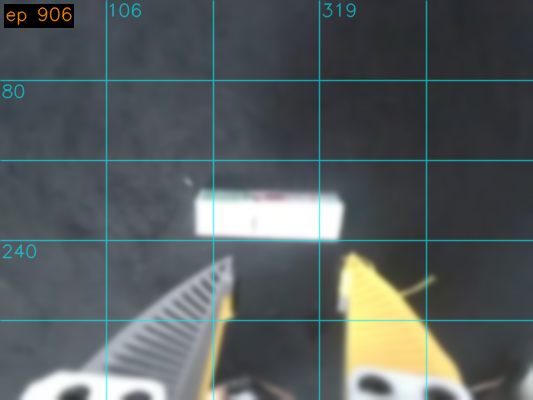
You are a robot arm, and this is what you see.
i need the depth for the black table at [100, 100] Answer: approximately 21.3 cm
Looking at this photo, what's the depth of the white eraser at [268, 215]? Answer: approximately 22.6 cm
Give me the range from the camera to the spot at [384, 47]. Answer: approximately 20.2 cm
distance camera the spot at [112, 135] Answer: approximately 22.0 cm
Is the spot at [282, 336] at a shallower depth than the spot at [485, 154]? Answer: no
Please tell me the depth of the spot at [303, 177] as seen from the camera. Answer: approximately 23.1 cm
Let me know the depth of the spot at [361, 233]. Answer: approximately 24.6 cm
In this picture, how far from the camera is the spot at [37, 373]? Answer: approximately 29.4 cm
